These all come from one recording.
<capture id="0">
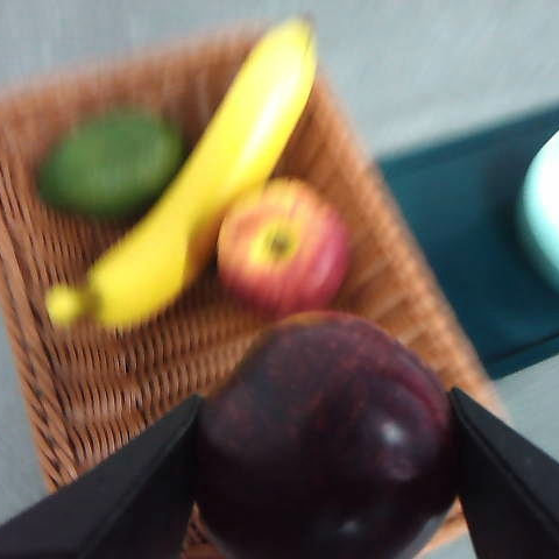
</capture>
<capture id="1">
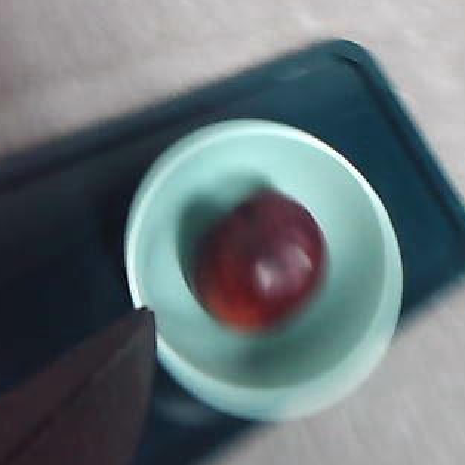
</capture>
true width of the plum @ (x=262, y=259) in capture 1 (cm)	6
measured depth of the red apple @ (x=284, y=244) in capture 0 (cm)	26
